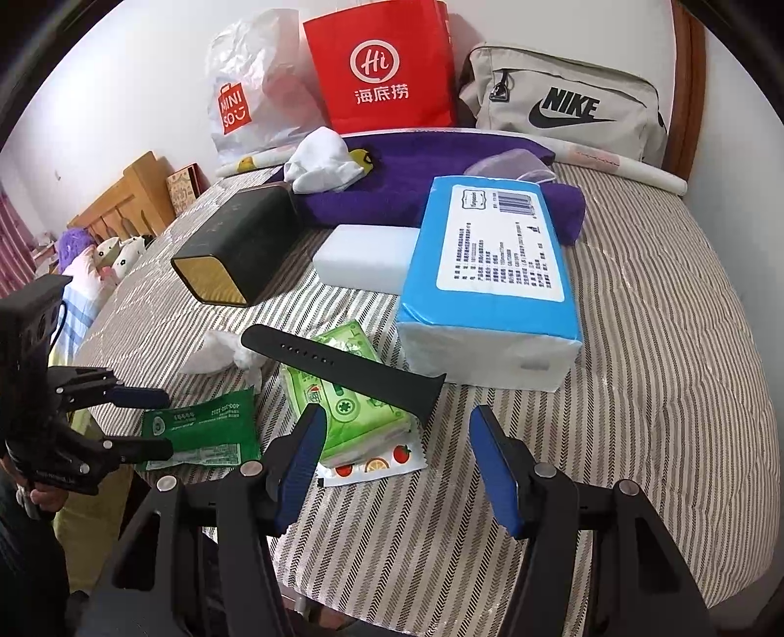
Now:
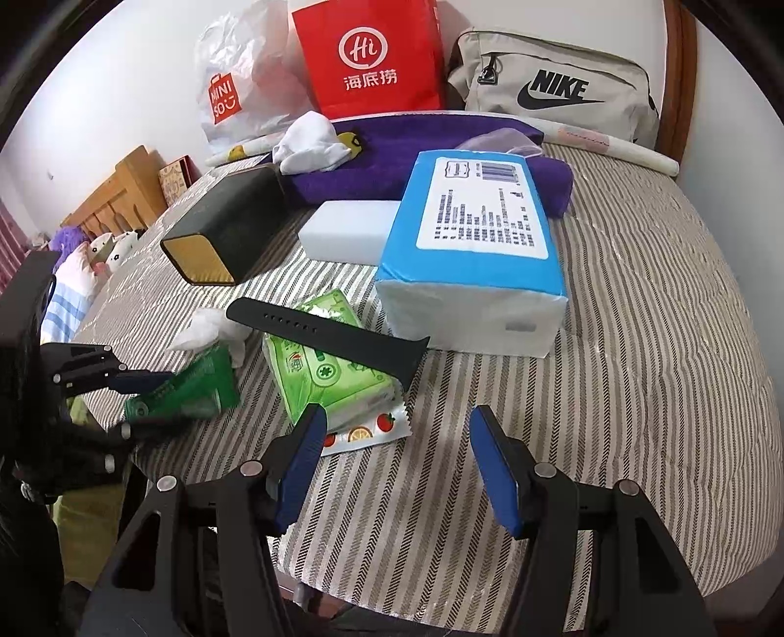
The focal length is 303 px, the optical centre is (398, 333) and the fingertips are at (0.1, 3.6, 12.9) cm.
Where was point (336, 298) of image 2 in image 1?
[353, 331]
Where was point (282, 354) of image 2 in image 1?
[300, 386]
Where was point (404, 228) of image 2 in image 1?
[423, 264]
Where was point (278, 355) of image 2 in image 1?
[295, 387]
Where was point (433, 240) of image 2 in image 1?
[453, 280]
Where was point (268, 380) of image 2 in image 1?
[284, 408]
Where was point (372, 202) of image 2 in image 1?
[388, 228]
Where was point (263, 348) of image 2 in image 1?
[280, 376]
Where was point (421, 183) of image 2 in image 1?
[438, 213]
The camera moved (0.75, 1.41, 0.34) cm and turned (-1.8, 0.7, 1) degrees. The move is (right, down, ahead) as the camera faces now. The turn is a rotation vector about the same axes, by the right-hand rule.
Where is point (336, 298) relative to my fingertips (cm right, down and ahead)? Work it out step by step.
Same point in image 1: (353, 331)
Lens distortion: small
Corrected for the turn = (353, 331) rotated by (1.8, -0.7, -1) degrees = (349, 322)
Disparity in y = 322 - 298 = 24 px
Pixels from centre = 322 - 333 = -11 px
Depth = (focal length × move down - pixels from centre × move ahead) / disparity = (303 × 1.41 - (-11) × 0.34) / 24 = (427.23 - (-3.74)) / 24 = 430.97 / 24 = 18.0 cm
Right of the camera = (x - centre x) × depth / focal length = (336 - 398) × 18.0 / 303 = -3.7 cm
Down from the camera = (y - centre y) × depth / focal length = (298 - 333) × 18.0 / 303 = -2.1 cm
From the fingertips = (right, down, depth) - fingertips = (-3.7, -2.1, 18.0) - (0.1, 3.6, 12.9) = (-3.8, -5.7, 5.1) cm
Between the fingers? no
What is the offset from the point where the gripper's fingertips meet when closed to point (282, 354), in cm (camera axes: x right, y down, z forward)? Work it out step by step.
Same point in image 1: (300, 386)
Lens distortion: too large to triangulate
Estimated depth ≈ 15.9 cm
Right of the camera ≈ -6.4 cm
Down from the camera ≈ 1.2 cm
From the fingertips = (right, down, depth) - fingertips = (-6.4, 1.2, 15.9) - (0.1, 3.6, 12.9) = (-6.5, -2.4, 3.0) cm
Between the fingers? no
